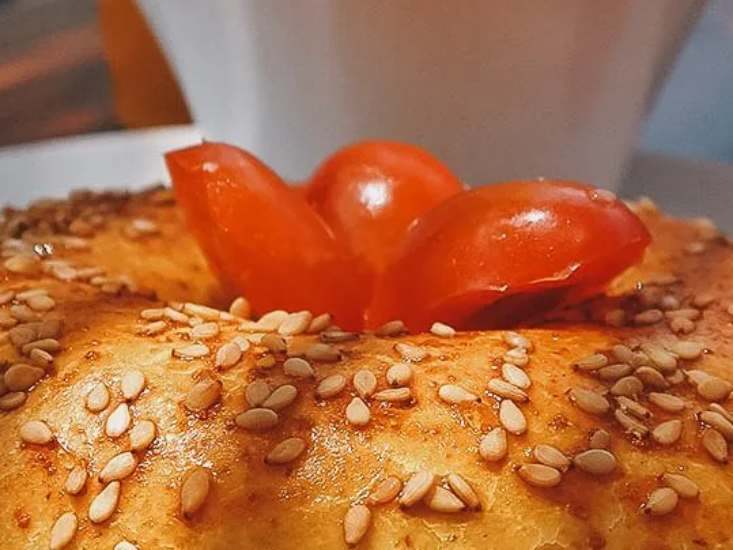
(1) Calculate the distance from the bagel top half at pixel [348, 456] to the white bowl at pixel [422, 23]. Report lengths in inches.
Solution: 4.6 inches.
